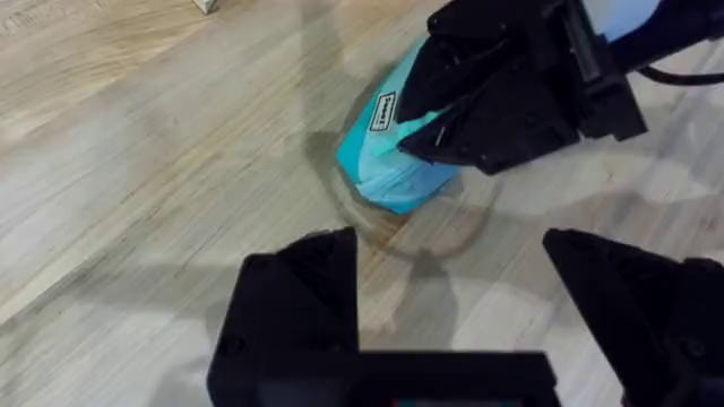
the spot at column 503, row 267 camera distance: 0.361 m
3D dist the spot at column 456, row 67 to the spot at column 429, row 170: 0.078 m
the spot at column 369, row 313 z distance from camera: 0.317 m
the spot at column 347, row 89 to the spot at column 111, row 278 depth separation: 0.084 m
